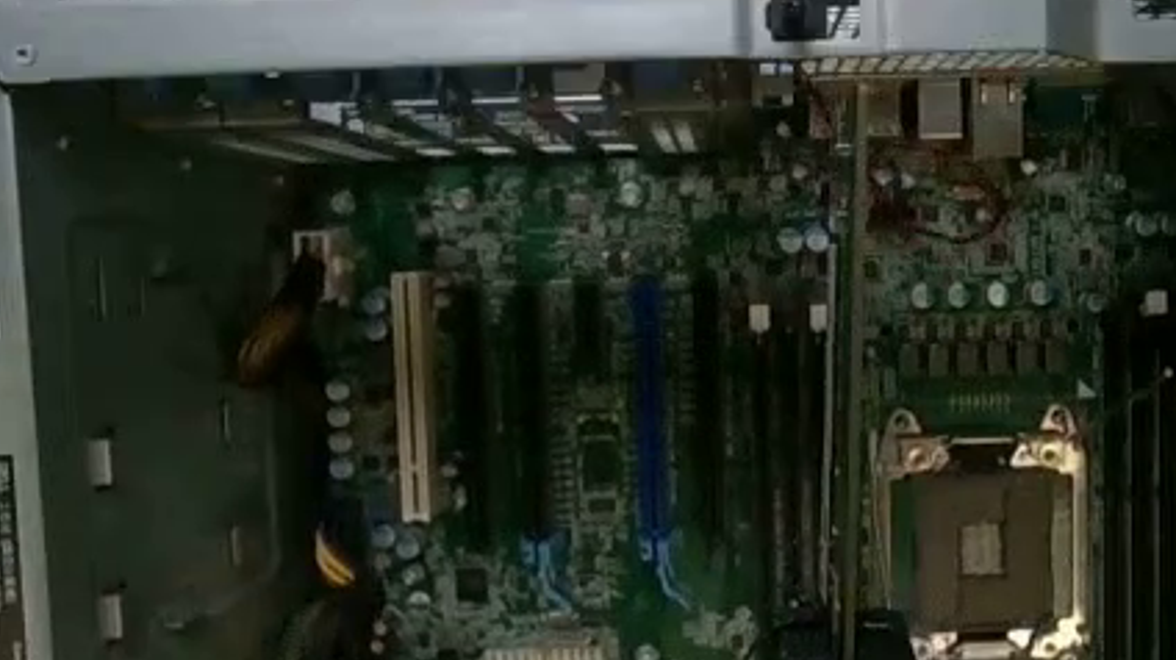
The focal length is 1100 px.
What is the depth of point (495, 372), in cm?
38.2
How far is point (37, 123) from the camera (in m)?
0.238
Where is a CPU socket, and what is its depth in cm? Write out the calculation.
Position in the image: (980, 514)
Edges: (981, 436), (981, 658)
Span in the image = 658 - 436 = 222 px
Physical span: about 8.0 cm
Distance from the camera = focal length * physical span / span in the image = 1100 * 8.0 / 222 = 39.6 cm
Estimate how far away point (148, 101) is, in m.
0.268
